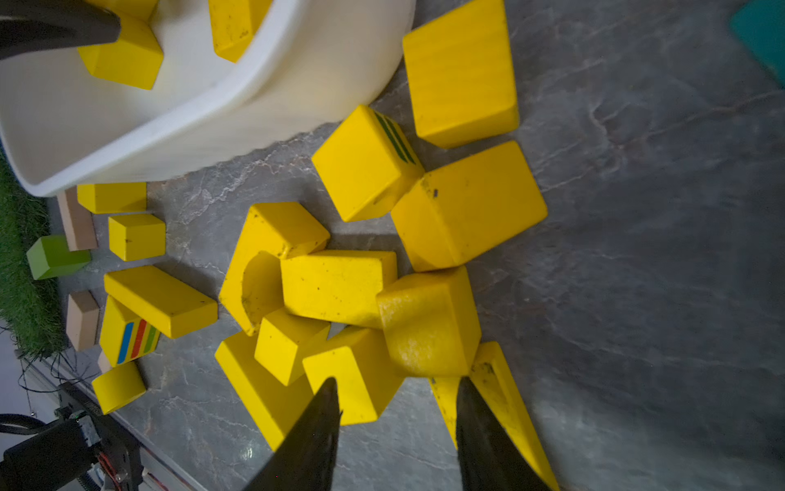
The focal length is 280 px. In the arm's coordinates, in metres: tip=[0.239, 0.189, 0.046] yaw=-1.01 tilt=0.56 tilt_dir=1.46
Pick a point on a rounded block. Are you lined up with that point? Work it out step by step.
Rounded block: pixel (428, 324)
Spot straight below the gripper: (404, 383)
Offset right in the picture ~ 0.009 m
Offset up in the picture ~ 0.023 m
Picture right, in the arm's axes = (cos(yaw), sin(yaw)) = (cos(-1.01), sin(-1.01)) = (0.532, -0.847)
Picture up, in the arm's axes = (-sin(yaw), cos(yaw)) = (0.847, 0.532)
Move = offset right * picture right + offset up * picture up = 0.009 * (0.532, -0.847) + 0.023 * (0.847, 0.532) = (0.024, 0.005) m
New position = tip + move = (0.239, 0.189) + (0.024, 0.005) = (0.263, 0.194) m
Length of the move = sqrt(0.024**2 + 0.005**2) = 0.025 m
Lined up (within 0.02 m)? 0.025 >= 0.02, so no
